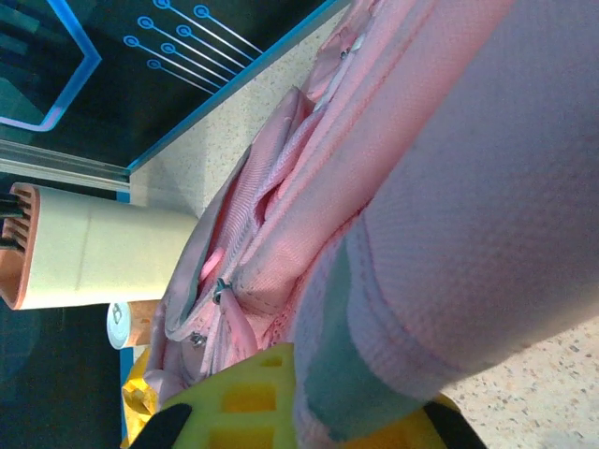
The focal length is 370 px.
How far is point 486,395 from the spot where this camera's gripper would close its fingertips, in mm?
231

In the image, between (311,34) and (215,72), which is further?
(215,72)

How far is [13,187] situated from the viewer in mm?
410

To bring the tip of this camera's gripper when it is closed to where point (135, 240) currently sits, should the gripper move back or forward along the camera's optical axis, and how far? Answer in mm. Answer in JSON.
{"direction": "forward", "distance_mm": 351}

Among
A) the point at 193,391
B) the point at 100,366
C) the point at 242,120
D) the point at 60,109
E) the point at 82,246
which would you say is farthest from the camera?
the point at 100,366

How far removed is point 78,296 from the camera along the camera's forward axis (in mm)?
407

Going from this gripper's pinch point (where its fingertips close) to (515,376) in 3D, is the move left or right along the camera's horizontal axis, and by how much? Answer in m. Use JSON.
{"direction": "right", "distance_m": 0.147}

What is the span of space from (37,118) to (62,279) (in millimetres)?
320

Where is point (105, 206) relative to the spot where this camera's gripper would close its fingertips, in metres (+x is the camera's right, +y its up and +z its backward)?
(-0.230, 0.060, -0.333)

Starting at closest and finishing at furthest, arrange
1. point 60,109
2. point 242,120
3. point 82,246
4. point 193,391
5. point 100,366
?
point 193,391 → point 82,246 → point 242,120 → point 60,109 → point 100,366

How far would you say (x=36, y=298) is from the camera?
1.235ft

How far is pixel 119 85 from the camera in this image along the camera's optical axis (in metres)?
0.52

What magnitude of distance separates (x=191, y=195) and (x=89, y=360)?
357mm

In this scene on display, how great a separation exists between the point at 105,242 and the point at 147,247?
0.170 feet

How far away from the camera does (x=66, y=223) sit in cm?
38.5

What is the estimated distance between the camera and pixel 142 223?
453mm

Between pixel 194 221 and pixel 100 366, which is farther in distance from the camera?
pixel 100 366

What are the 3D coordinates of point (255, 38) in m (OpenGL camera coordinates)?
(-0.059, 0.244, -0.468)

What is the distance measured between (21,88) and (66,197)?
0.748 ft

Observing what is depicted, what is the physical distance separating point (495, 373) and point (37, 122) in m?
0.69

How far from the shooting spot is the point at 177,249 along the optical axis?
49.0 centimetres

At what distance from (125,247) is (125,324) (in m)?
0.14

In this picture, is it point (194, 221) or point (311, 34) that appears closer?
point (311, 34)

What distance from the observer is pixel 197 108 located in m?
0.58

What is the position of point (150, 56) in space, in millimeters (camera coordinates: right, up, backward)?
(-197, 224, -475)

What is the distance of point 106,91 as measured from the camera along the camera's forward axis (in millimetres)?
524

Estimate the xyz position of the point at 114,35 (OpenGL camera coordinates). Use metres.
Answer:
(-0.224, 0.232, -0.435)
